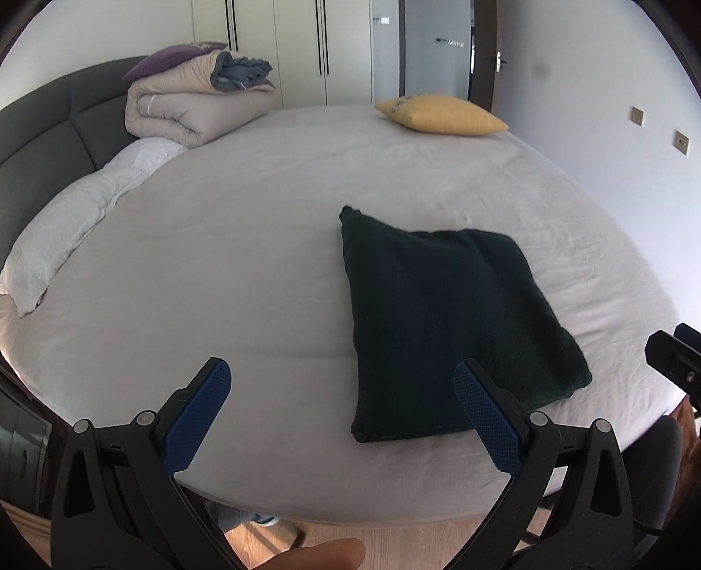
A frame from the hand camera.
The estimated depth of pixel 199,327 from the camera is 293 millimeters.
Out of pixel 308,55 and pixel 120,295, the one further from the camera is pixel 308,55.
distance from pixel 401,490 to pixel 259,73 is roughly 1619 millimeters
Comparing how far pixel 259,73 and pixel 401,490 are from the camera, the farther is pixel 259,73.
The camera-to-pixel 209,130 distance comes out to 932 millimeters.
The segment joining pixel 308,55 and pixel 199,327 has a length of 2375 millimeters.
